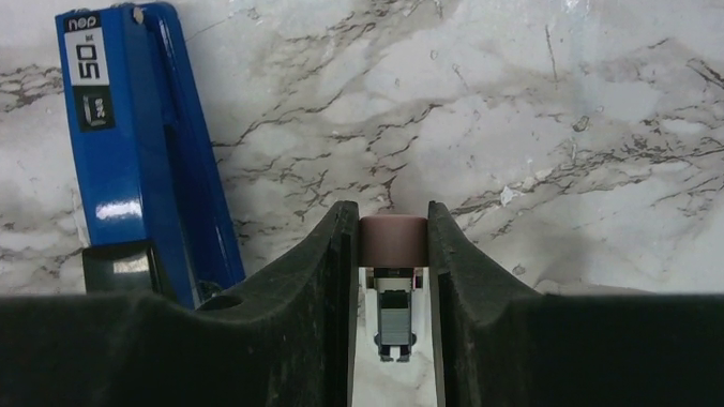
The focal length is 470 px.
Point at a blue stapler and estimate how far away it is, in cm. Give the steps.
Location: (163, 243)
Edge pixels: (76, 166), (211, 149)
Apparent size = √((211 - 76)² + (166 - 149)²) = 136 px
True size ≈ 4.9 cm
Distance from the camera = focal length × true size / apparent size = 470 × 4.9 / 136 = 16.9 cm
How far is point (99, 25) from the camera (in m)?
0.155
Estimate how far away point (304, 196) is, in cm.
20.6
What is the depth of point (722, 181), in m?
0.204
